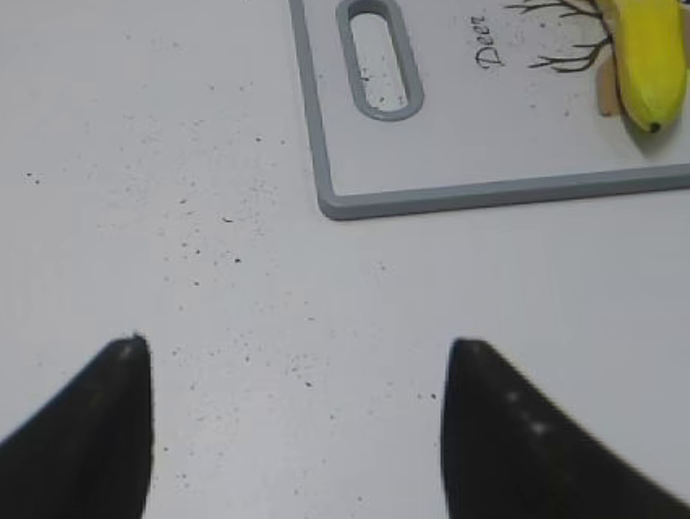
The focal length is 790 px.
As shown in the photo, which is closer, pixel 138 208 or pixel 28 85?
pixel 138 208

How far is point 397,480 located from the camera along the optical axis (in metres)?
0.34

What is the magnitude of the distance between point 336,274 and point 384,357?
0.05 metres

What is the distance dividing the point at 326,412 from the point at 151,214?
0.454 feet

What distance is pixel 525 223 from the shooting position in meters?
0.41

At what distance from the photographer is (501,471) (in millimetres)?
98

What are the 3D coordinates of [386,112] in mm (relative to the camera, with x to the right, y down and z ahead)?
(23, -81, 437)

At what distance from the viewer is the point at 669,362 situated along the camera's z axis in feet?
1.21

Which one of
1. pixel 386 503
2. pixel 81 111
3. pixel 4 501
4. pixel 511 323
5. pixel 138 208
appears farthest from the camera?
pixel 81 111

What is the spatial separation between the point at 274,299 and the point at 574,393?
0.14 meters

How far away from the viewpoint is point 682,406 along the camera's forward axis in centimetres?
35.6

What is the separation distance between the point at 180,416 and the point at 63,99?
0.691 feet

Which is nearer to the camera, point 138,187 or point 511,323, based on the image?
point 511,323

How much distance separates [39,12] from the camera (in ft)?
1.61

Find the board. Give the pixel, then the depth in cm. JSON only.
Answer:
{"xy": [319, 114], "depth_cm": 43.9}

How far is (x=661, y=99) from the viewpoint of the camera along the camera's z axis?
1.340 ft

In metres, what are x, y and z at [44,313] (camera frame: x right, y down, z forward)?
(-0.142, 0.026, 0.372)

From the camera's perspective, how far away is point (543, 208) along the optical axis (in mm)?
412
